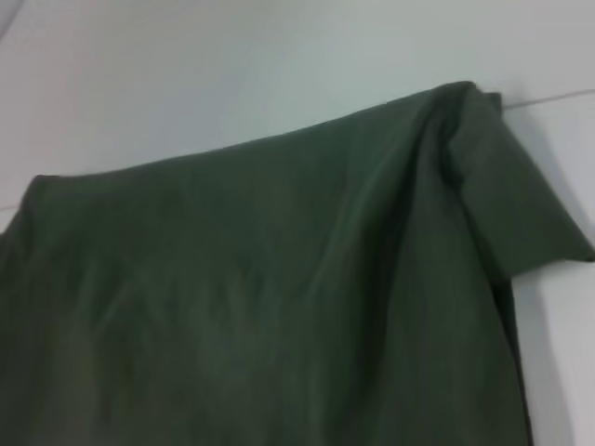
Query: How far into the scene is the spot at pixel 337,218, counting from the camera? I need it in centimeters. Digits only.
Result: 38.4
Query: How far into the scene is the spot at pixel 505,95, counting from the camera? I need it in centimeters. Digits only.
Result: 37.4
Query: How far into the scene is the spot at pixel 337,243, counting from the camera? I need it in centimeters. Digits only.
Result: 37.2
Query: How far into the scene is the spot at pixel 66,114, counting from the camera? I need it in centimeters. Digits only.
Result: 68.4
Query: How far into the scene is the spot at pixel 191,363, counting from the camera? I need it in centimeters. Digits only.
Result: 37.9
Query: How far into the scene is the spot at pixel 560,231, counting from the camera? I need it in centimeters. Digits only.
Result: 29.9
